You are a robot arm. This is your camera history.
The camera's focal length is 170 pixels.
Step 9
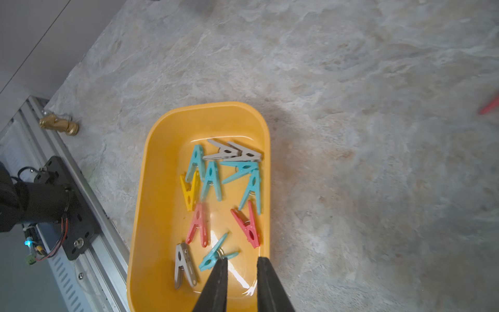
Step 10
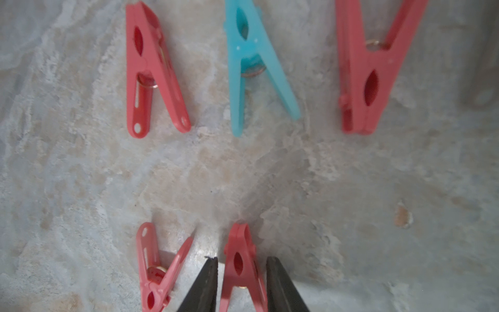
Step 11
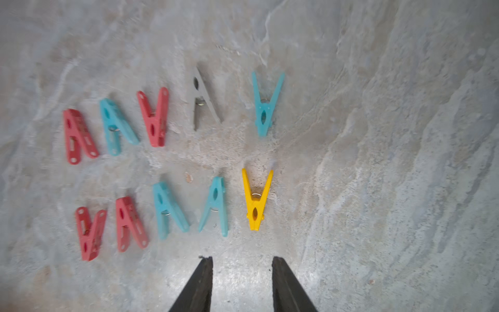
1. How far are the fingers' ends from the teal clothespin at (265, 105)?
120 millimetres
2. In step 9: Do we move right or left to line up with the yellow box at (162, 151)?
left
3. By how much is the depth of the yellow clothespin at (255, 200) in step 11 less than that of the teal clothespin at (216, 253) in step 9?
70 millimetres
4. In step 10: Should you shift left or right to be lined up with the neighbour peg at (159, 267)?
left
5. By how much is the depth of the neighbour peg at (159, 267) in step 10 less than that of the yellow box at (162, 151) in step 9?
144 millimetres
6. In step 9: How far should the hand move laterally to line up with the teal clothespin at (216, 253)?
left: 36 millimetres
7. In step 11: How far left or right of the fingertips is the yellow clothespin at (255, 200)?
right: 11 millimetres
